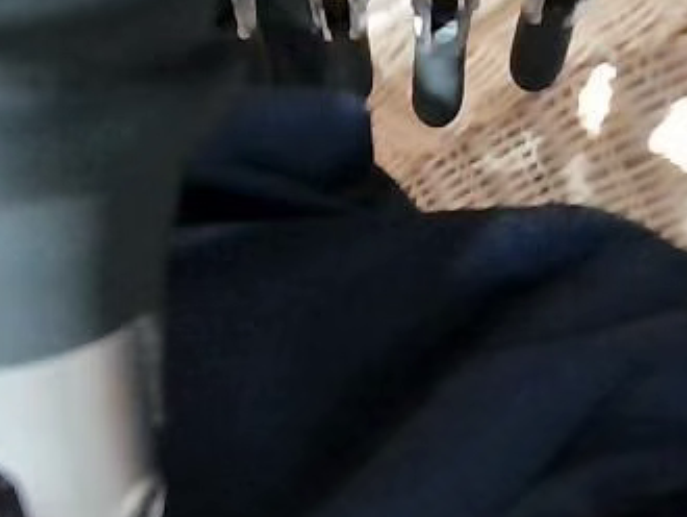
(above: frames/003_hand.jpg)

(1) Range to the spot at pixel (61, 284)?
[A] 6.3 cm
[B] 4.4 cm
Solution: [A] 6.3 cm
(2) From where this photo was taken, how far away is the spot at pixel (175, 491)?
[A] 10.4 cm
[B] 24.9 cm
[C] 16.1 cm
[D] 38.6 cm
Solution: [A] 10.4 cm
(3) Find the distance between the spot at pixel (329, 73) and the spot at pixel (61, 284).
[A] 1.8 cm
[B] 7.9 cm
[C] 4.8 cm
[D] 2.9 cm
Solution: [B] 7.9 cm
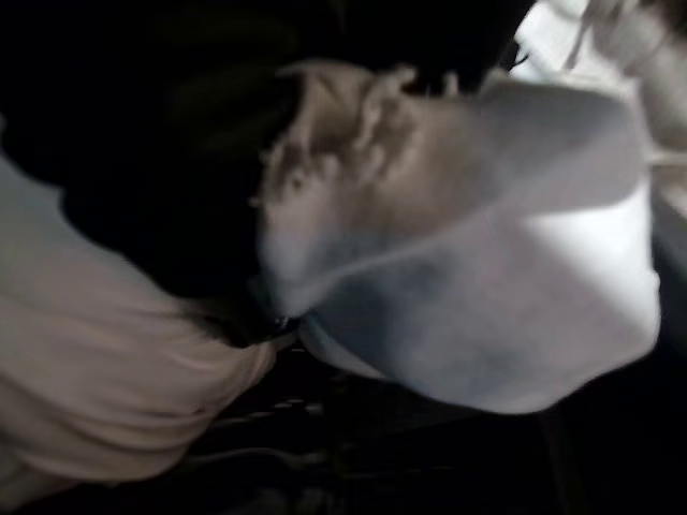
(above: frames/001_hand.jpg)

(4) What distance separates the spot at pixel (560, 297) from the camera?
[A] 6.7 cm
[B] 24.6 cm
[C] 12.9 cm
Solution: [A] 6.7 cm
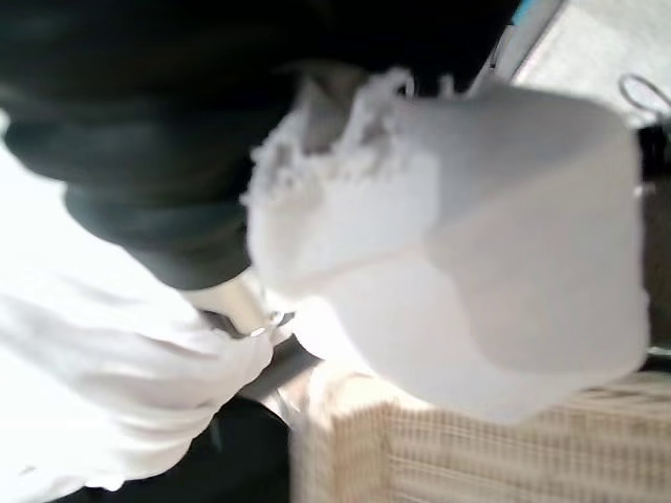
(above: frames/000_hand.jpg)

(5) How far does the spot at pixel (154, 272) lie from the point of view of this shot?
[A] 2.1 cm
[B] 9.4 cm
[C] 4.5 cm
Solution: [B] 9.4 cm
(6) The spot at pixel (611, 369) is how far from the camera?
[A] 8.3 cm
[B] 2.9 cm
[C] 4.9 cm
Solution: [A] 8.3 cm
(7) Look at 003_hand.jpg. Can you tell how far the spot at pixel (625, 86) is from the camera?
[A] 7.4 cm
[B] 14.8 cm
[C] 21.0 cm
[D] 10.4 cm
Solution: [C] 21.0 cm
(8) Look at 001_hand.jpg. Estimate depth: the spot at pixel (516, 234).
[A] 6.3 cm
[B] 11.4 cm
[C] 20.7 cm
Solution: [A] 6.3 cm
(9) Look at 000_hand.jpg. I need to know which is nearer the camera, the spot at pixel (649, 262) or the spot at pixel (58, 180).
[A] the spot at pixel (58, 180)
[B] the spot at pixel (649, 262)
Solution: [A] the spot at pixel (58, 180)
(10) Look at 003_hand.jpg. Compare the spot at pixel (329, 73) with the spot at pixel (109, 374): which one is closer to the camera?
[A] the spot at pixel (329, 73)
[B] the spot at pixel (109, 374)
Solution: [B] the spot at pixel (109, 374)
